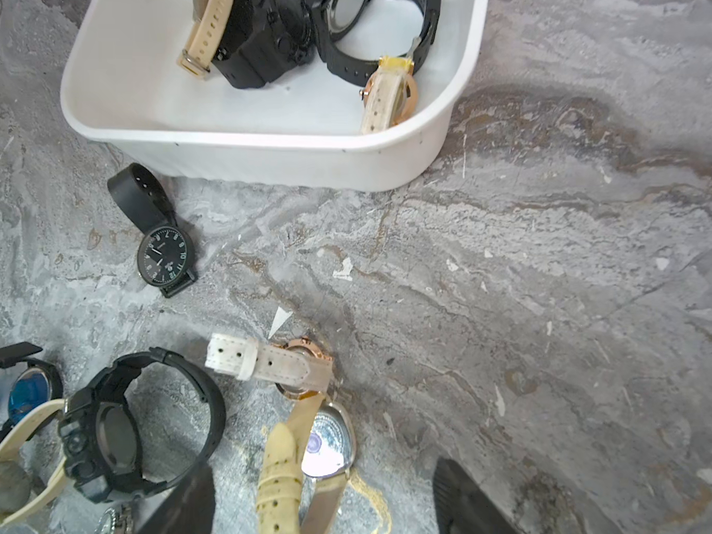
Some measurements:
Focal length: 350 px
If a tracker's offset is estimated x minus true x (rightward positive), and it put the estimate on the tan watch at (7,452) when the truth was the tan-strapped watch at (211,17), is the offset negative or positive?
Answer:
negative
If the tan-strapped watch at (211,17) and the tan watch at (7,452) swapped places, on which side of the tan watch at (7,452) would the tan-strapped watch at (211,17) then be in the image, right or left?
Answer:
left
